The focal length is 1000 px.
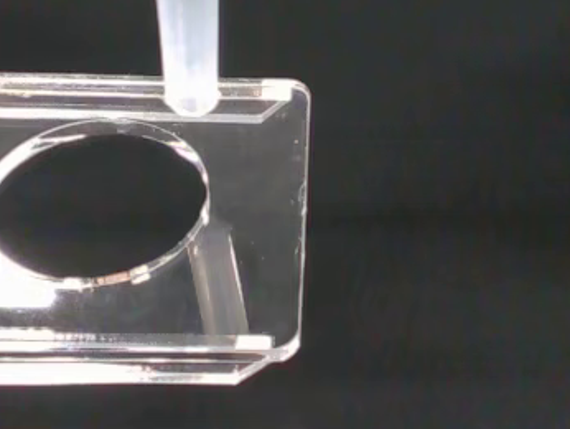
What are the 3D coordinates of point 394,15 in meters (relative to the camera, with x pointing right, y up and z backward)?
(0.061, 0.112, -0.561)

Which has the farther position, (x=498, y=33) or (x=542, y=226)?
(x=498, y=33)

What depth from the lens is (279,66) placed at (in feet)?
1.748

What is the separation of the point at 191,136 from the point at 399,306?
0.723 ft

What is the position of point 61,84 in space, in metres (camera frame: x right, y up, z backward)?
(-0.051, 0.030, -0.233)

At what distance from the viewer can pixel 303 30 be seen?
553 mm

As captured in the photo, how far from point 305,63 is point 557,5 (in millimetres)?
152

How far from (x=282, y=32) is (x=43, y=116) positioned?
0.340 m

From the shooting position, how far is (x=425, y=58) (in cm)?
53.6

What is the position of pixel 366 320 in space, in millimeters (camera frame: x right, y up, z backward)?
(34, -45, -419)

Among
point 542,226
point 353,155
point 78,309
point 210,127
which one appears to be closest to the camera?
point 78,309

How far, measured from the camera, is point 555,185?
0.469 m

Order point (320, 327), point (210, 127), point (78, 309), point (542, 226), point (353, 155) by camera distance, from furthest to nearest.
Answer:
point (353, 155) → point (542, 226) → point (320, 327) → point (210, 127) → point (78, 309)

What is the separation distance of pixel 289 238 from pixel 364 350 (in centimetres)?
21.8

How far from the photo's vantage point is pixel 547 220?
1.490 feet

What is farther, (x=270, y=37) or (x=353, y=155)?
(x=270, y=37)

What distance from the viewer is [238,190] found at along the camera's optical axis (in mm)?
210

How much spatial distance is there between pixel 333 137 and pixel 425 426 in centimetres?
16.5

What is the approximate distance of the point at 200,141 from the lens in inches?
8.69

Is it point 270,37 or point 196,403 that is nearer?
point 196,403

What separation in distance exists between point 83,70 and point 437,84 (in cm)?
18.5

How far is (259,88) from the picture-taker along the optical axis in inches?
9.14

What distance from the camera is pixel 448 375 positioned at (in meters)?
0.400
